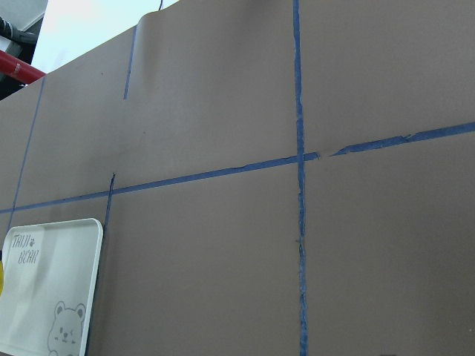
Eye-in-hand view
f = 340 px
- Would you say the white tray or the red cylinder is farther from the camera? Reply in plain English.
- Checking the white tray against the red cylinder, the farther from the camera turns out to be the red cylinder.
